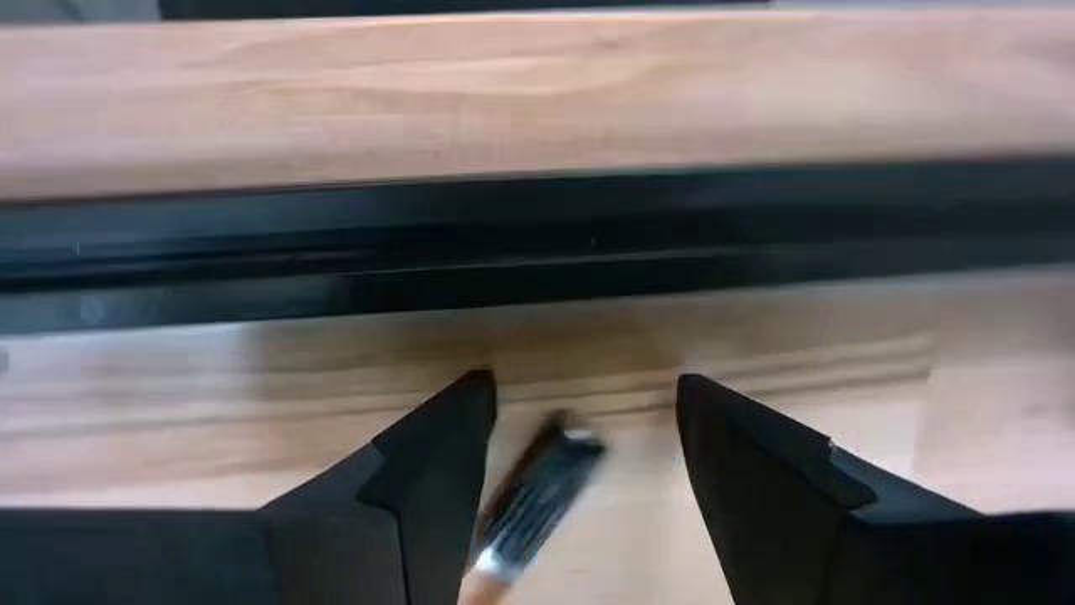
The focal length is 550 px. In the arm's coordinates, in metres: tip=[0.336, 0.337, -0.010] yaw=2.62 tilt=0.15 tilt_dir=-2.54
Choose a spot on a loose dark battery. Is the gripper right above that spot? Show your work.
Loose dark battery: at (536, 503)
Where the gripper would land: (591, 402)
Offset right in the picture ≈ -0.011 m
Offset up in the picture ≈ -0.019 m
Picture right, in the arm's axes = (cos(yaw), sin(yaw)) = (cos(2.62), sin(2.62)) = (-0.867, 0.498)
Picture up, in the arm's axes = (-sin(yaw), cos(yaw)) = (-0.498, -0.867)
Move = offset right * picture right + offset up * picture up = -0.011 * (-0.867, 0.498) + (-0.019) * (-0.498, -0.867) = (0.019, 0.011) m
Goal = tip + move = (0.336, 0.337) + (0.019, 0.011) = (0.355, 0.348) m
Length of the move = sqrt(0.019^2 + 0.011^2) = 0.022 m
Lined up (within 0.02 m)? 0.022 >= 0.02, so no
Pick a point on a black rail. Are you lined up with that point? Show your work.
Black rail: at (503, 236)
Where the gripper would land: (591, 402)
Offset right in the picture ≈ -0.017 m
Offset up in the picture ≈ 0.035 m
Picture right, in the arm's axes = (cos(yaw), sin(yaw)) = (cos(2.62), sin(2.62)) = (-0.867, 0.498)
Picture up, in the arm's axes = (-sin(yaw), cos(yaw)) = (-0.498, -0.867)
Move = offset right * picture right + offset up * picture up = -0.017 * (-0.867, 0.498) + 0.035 * (-0.498, -0.867) = (-0.003, -0.039) m
Goal = tip + move = (0.336, 0.337) + (-0.003, -0.039) = (0.333, 0.298) m
Length of the move = sqrt((-0.003)^2 + (-0.039)^2) = 0.039 m
Lined up (within 0.02 m)? 0.039 >= 0.02, so no
